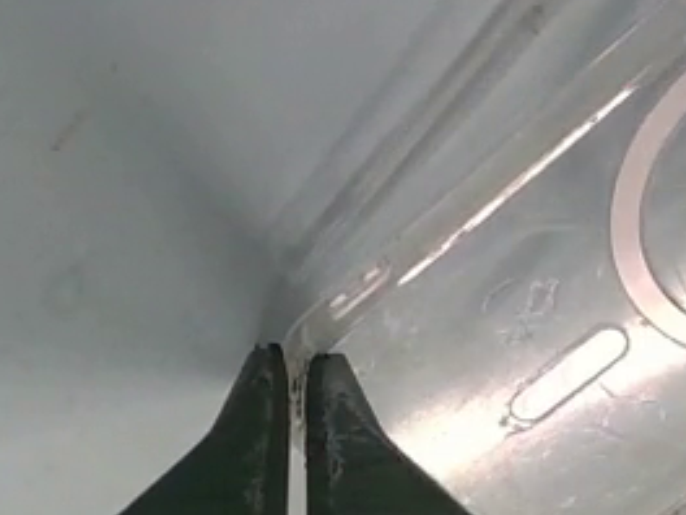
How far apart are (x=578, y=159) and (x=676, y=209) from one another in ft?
0.09

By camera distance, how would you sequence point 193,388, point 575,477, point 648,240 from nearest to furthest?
point 193,388 < point 648,240 < point 575,477

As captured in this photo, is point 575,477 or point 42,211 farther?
point 575,477

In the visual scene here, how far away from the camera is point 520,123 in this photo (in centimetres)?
14.7

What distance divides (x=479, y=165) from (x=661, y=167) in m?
0.04

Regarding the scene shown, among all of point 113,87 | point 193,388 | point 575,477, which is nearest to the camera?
point 113,87

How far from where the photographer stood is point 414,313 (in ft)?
0.51

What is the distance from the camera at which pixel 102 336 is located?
0.440ft

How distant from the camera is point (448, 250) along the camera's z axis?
15.3cm

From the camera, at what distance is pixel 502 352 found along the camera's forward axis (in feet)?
0.56

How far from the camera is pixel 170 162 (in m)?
0.12

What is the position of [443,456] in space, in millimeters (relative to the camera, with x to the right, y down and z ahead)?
(17, 35, 178)

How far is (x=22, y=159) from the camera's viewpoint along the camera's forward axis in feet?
0.38

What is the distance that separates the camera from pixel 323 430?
11.2 cm

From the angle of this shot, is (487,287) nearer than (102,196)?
No

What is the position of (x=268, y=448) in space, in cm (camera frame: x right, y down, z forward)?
(-0.8, 2.0, 10.7)

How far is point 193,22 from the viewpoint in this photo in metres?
0.12

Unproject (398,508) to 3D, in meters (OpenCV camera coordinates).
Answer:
(0.005, 0.022, 0.090)

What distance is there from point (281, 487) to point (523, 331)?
0.274ft

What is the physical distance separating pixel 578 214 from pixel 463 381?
0.03 meters

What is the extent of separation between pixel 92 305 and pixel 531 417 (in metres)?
0.09

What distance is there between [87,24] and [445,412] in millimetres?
92

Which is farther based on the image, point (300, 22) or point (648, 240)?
point (648, 240)
